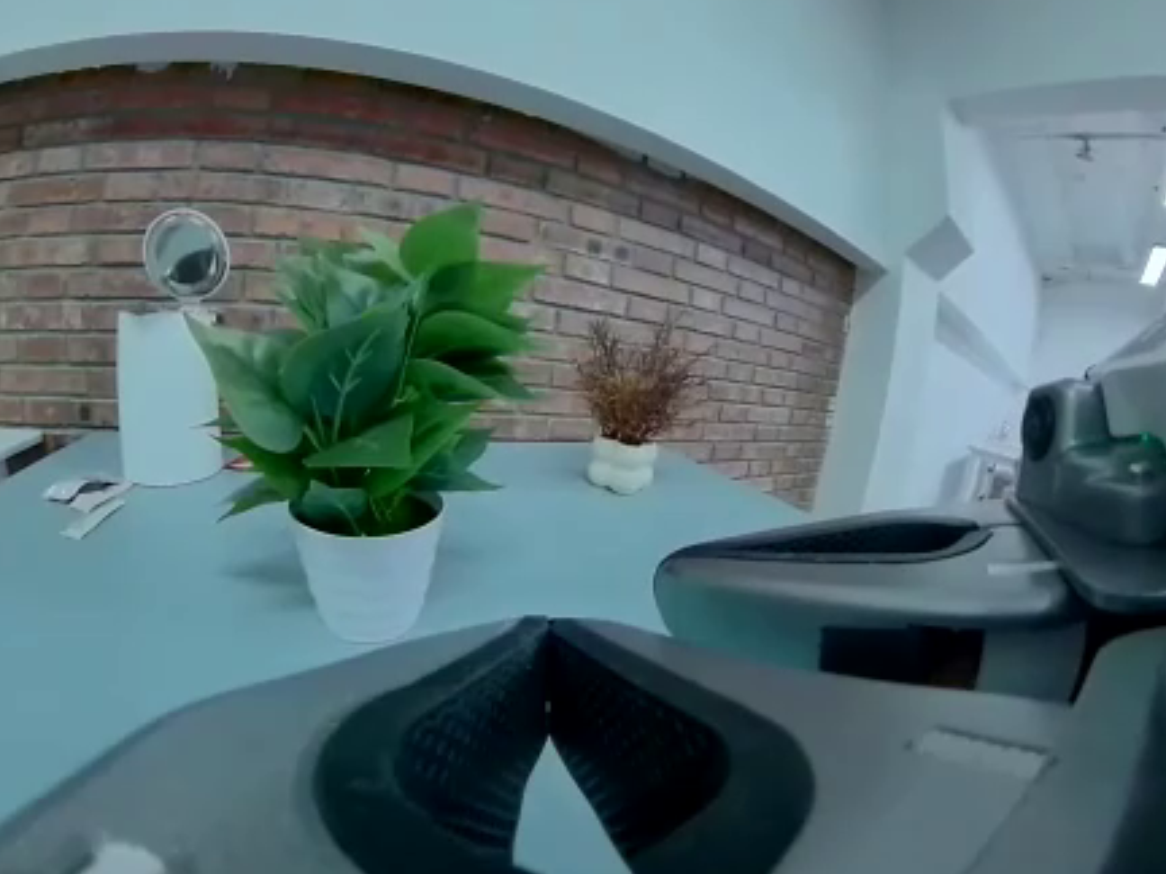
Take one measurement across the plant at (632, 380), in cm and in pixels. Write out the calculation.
Physical size ≈ 18.2 cm
Edge pixels: (582, 384), (700, 375)
Size in pixels = √((700 - 582)² + (384 - 375)²) = 118 px
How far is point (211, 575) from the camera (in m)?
0.278
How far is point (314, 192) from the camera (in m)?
0.593
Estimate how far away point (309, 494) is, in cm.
20.2
